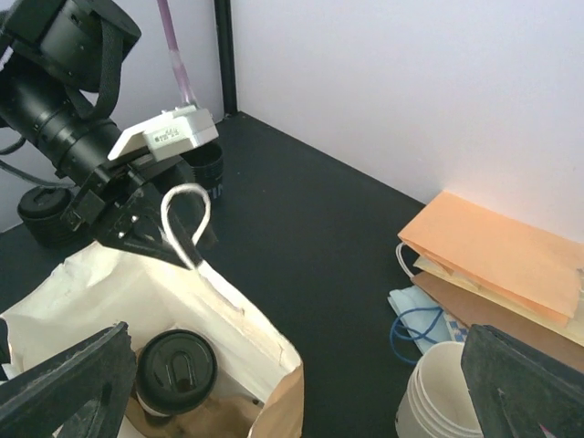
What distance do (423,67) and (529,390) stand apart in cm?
68.6

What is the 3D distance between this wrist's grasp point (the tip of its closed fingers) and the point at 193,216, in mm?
239

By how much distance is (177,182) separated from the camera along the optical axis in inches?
12.29

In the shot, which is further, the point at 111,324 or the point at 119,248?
the point at 111,324

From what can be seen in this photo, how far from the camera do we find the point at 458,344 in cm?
37.6

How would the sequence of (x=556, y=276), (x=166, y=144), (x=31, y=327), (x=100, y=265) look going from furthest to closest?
(x=556, y=276), (x=100, y=265), (x=31, y=327), (x=166, y=144)

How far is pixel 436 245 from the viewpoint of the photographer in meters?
0.603

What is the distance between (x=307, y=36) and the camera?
771mm

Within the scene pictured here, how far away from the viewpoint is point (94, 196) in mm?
258

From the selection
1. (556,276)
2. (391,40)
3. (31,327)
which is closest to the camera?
(31,327)

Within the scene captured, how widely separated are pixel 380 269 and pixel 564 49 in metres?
0.427

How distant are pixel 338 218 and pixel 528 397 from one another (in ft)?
2.180

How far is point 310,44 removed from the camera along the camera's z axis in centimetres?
77.5

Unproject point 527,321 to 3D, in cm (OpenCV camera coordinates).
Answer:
(35.8, 15.2, 52.8)

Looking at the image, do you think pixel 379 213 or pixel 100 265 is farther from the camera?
pixel 379 213

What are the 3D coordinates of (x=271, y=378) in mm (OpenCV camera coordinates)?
(-18, 166, 374)

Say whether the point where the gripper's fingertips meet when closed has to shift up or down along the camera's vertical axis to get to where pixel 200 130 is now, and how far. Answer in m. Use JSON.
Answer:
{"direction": "up", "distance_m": 0.097}

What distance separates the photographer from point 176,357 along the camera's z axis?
391mm

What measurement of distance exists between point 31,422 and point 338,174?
79.7cm

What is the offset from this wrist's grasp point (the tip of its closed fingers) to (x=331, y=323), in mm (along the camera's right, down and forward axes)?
(66, 131, 471)

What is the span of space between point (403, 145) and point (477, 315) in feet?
1.222

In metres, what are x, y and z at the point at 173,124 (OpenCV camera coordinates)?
(-0.081, -0.067, 0.250)

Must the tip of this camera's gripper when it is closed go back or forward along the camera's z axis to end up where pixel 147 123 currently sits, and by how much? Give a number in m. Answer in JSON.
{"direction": "forward", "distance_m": 0.159}

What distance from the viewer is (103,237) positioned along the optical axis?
0.282 meters

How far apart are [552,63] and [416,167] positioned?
290 millimetres

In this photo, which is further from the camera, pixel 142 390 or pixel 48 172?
pixel 48 172

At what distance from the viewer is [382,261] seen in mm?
657
